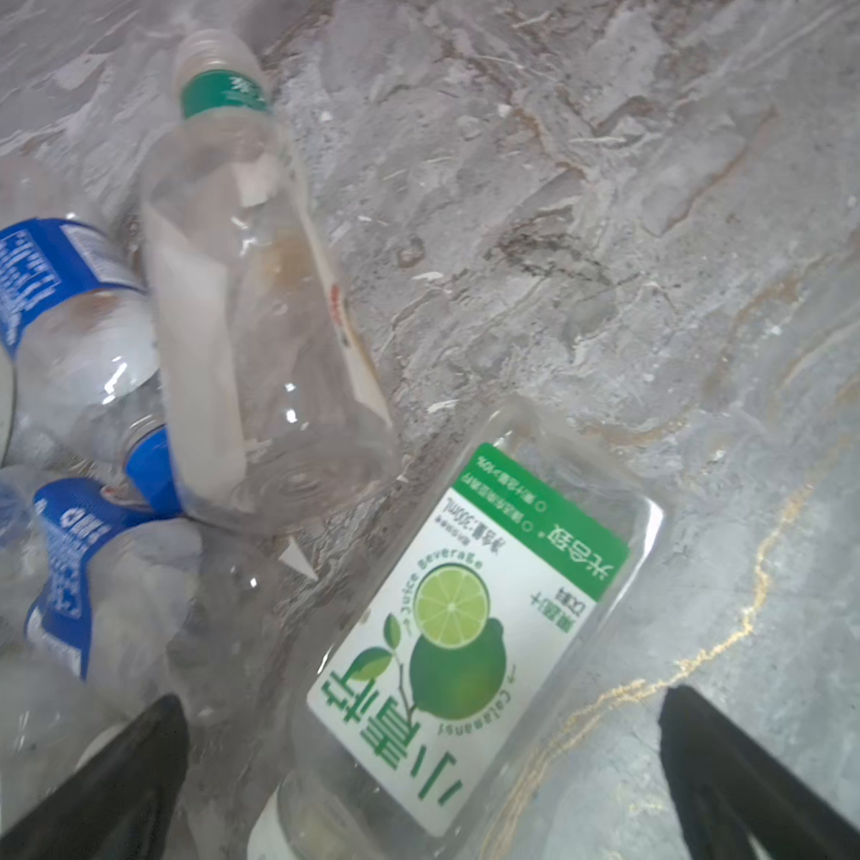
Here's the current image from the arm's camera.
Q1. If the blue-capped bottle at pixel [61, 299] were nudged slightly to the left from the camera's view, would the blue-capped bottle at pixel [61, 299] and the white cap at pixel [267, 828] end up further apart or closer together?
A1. further apart

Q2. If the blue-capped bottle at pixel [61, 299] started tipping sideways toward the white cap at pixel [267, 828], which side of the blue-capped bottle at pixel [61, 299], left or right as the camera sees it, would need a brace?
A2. right

